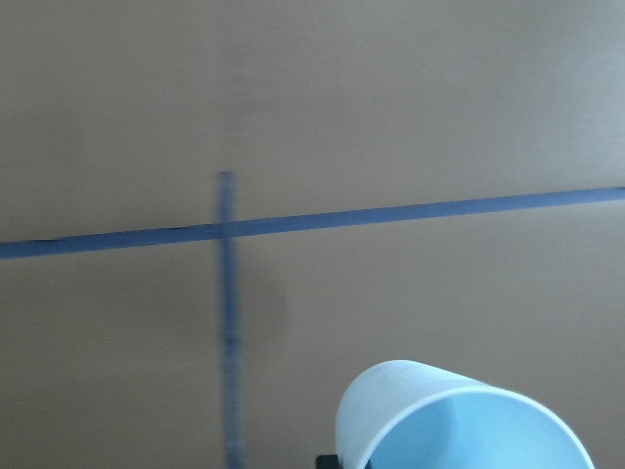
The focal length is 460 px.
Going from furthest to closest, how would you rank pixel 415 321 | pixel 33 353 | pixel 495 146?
pixel 495 146 > pixel 415 321 > pixel 33 353

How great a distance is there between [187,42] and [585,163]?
0.957ft

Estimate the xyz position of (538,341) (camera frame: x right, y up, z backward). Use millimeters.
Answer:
(156, -74, -320)

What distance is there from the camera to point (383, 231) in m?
0.306

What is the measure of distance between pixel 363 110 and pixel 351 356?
0.534 ft

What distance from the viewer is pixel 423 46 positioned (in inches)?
12.70

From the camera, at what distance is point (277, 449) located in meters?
0.281

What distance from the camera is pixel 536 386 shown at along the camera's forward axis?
12.46 inches

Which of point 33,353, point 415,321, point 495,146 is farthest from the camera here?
point 495,146

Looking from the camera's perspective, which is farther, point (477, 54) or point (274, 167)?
point (477, 54)

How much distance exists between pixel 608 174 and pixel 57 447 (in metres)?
0.408

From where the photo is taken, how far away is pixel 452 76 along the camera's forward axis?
0.325 metres

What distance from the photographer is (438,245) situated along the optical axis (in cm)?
31.2

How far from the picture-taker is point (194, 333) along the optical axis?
27.8 centimetres

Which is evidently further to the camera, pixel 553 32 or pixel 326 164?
pixel 553 32

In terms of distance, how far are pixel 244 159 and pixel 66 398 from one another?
0.175 metres

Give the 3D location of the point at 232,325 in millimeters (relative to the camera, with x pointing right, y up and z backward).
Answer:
(-49, -56, -283)

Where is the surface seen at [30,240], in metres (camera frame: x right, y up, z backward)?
(-0.164, -0.003, -0.267)

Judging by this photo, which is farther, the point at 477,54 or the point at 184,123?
the point at 477,54

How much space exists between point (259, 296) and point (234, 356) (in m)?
0.039

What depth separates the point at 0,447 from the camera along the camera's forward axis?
0.834 feet

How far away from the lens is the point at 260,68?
301 millimetres

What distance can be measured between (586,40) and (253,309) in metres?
0.318
